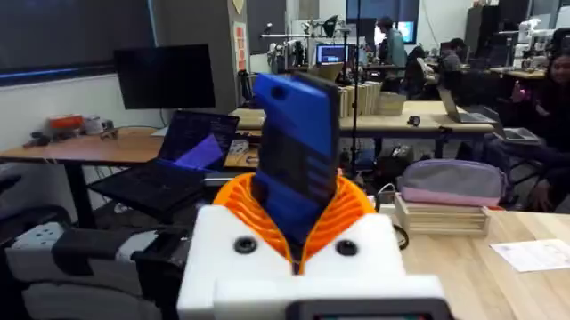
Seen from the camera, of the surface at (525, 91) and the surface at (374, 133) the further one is the surface at (525, 91).
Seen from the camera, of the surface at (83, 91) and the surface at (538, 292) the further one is the surface at (83, 91).
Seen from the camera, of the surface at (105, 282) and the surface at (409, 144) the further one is the surface at (409, 144).
